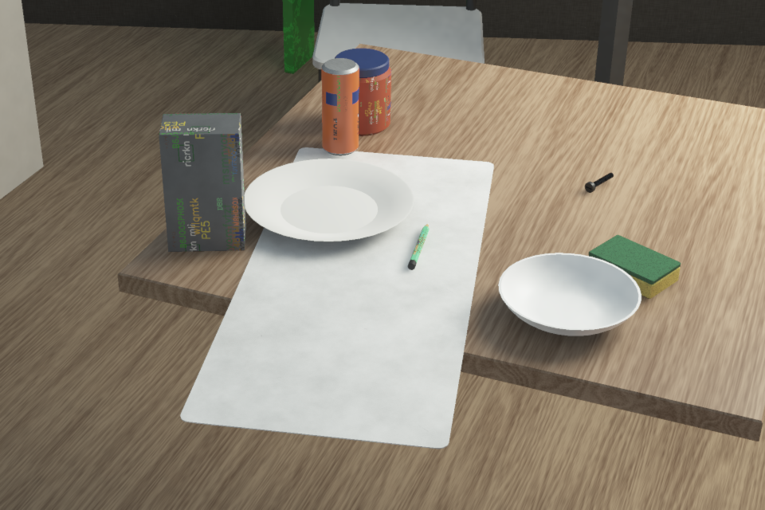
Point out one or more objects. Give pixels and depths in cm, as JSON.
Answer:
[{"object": "sponge", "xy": [639, 264], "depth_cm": 163.4}, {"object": "box", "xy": [203, 182], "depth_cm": 164.5}]

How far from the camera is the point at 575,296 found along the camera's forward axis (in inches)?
63.45

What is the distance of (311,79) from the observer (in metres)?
4.381

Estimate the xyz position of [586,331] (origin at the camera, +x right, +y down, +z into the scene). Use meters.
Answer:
(0.232, 0.086, 1.502)

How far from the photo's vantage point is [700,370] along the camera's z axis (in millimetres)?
1493

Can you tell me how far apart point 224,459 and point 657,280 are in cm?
135.8

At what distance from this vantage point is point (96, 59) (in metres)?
4.496

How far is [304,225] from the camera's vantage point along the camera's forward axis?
1747 millimetres

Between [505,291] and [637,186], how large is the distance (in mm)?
380

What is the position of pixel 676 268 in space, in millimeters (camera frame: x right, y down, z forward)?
(363, 17, 1634)

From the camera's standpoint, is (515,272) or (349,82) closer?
(515,272)

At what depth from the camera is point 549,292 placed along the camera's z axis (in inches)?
63.78

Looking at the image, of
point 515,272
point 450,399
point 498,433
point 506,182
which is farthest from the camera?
point 498,433

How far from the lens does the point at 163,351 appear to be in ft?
10.003

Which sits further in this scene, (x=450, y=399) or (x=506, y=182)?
(x=506, y=182)

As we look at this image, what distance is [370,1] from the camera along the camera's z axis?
4.668 m

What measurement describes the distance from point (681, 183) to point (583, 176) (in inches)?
5.44

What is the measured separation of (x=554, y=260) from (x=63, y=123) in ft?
8.974
